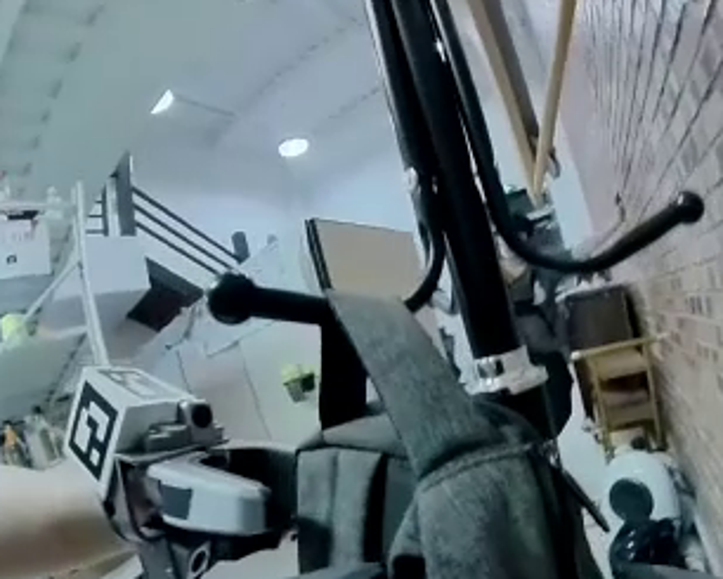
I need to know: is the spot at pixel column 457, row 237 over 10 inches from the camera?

No.

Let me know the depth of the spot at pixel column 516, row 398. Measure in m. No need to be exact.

0.18

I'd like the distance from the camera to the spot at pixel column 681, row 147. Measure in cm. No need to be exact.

52

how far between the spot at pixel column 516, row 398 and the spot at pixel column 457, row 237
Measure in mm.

96

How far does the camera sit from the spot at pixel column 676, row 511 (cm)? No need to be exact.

70

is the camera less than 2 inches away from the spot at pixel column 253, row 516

No.

